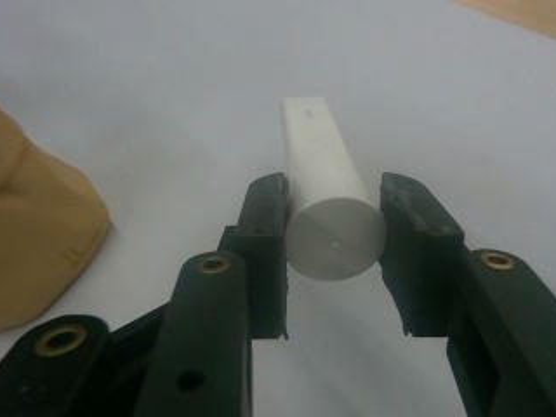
> Judge whether the white tube near (327, 200) lies more than 0.21 metres away from the camera. Return JSON.
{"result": false}
> Quick sanity check: the surface at (110, 311) more than 0.09 metres out from the camera? Return JSON.
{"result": true}
> Is the surface at (211, 35) in front of the surface at (244, 369), as seen from the camera? Return JSON.
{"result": false}
> Give the depth of the surface at (164, 52) relative to the camera. Give it in metres. Return JSON.
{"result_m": 0.282}
> what is distance between the white tube near (327, 200) and the surface at (527, 56)
Give it in metres. Return JSON.
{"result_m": 0.225}
